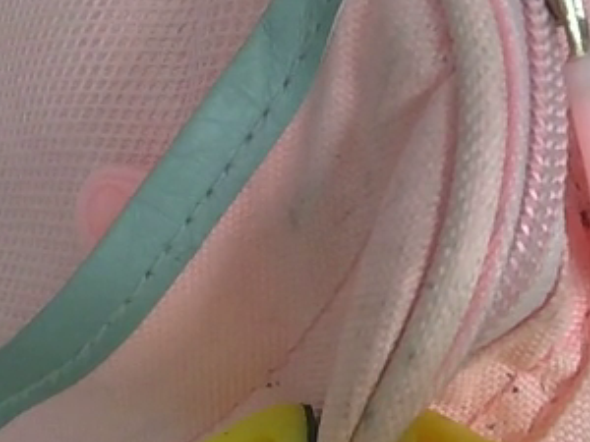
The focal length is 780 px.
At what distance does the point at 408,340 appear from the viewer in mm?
78

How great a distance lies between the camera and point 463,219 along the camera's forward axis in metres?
0.077

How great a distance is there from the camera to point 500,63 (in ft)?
0.263

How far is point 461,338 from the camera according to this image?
0.255 feet
